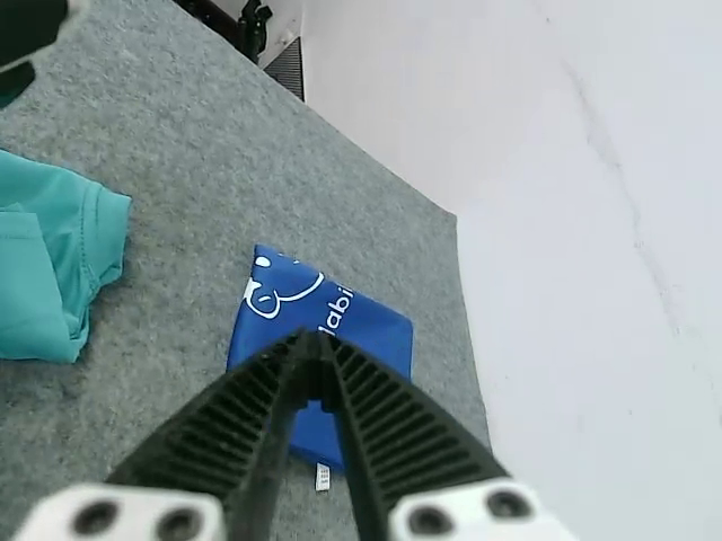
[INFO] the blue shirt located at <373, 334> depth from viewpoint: 46.7cm.
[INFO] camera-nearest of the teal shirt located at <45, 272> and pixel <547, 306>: The teal shirt located at <45, 272>.
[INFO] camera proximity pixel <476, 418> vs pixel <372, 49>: Pixel <476, 418>.
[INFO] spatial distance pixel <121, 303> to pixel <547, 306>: 51.0cm.
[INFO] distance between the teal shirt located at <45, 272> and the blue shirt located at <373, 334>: 26.9cm.
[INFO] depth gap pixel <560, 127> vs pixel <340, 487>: 34.2cm.
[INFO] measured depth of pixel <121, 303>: 32.0cm.
